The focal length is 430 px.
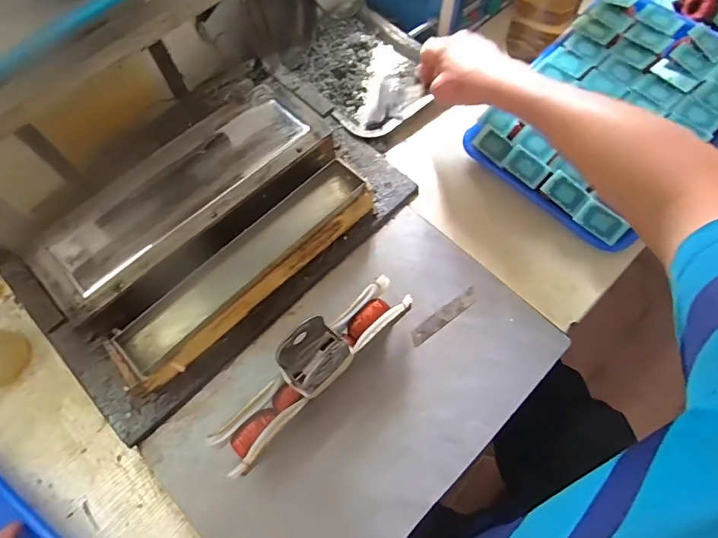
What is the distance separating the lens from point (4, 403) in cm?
49.4

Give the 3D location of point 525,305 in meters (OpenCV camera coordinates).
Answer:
(0.196, 0.043, 0.508)

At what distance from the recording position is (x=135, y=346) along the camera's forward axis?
436 millimetres

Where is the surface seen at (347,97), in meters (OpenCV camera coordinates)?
(-0.016, -0.248, 0.623)

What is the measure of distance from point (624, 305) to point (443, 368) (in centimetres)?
77.0

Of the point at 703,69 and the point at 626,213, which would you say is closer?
the point at 626,213

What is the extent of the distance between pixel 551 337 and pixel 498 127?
260 millimetres

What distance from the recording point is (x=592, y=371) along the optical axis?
1.175m

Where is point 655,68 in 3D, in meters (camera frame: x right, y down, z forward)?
(0.373, -0.252, 0.542)

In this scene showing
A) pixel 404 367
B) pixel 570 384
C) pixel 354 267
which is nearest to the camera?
pixel 404 367

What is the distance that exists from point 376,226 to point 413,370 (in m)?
0.184

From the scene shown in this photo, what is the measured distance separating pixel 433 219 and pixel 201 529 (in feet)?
1.411

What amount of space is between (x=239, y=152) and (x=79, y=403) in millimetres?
342

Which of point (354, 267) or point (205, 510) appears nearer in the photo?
point (205, 510)

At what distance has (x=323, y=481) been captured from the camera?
17.04 inches

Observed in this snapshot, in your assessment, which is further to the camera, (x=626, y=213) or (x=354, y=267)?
(x=354, y=267)

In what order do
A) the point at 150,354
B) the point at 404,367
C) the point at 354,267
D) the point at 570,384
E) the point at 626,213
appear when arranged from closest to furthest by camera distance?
1. the point at 626,213
2. the point at 150,354
3. the point at 404,367
4. the point at 354,267
5. the point at 570,384

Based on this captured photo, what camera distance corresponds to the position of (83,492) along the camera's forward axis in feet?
1.488

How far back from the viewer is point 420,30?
63.9 centimetres

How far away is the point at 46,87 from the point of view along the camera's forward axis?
384mm

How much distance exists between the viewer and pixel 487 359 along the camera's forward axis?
0.486 metres

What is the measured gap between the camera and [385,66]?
0.662m

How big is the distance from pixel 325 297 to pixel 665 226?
0.345 metres
